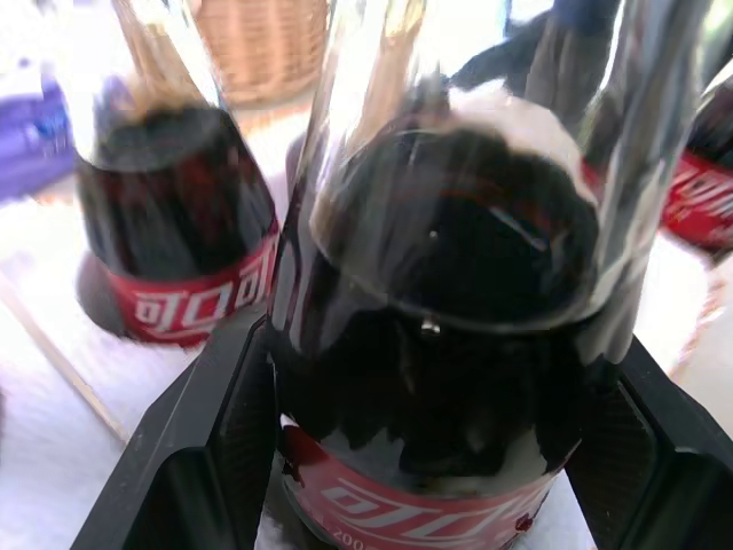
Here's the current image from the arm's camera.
Input: 4.6 centimetres — is the spot at column 206, row 109 closer than that to the camera? Yes or no?
Output: no
Input: 7.9 centimetres — is the spot at column 220, row 480 closer than that to the camera? Yes or no?
Output: yes
Input: 70 centimetres — is the spot at column 16, row 142 closer than that to the camera? Yes or no?
Output: yes
Input: 11 centimetres — is the spot at column 298, row 367 closer than that to the camera? Yes or no?
Output: yes
Input: 4 centimetres — is the spot at column 450, row 497 closer than that to the camera? Yes or no?
Output: no
Input: 20 centimetres — is the spot at column 33, row 338 closer than that to the camera? Yes or no?
Output: yes
Input: Determine whether the spot at column 613, row 458 is positioned at a distance of less than 5 centimetres from the camera. Yes or no?
Output: no
Input: Give an estimate of the distance between the spot at column 298, row 367 and the spot at column 220, row 480. Answer in a sentence.
Output: Going straight from the spot at column 298, row 367 to the spot at column 220, row 480 covers 1.9 centimetres.
